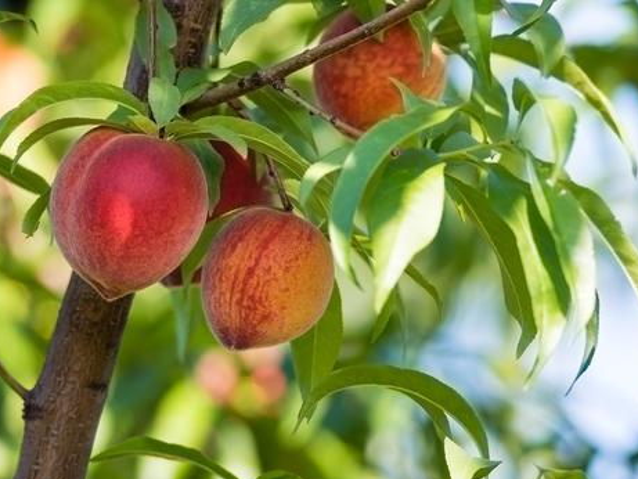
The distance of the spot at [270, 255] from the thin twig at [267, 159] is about 6.3cm.
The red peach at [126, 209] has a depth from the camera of 115.4cm.
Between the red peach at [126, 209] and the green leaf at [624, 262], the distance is 21.6cm.
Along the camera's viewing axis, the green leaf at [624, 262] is 113.8cm out.
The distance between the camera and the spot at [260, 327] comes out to 119.0cm.
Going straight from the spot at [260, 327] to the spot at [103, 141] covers 10.9cm.
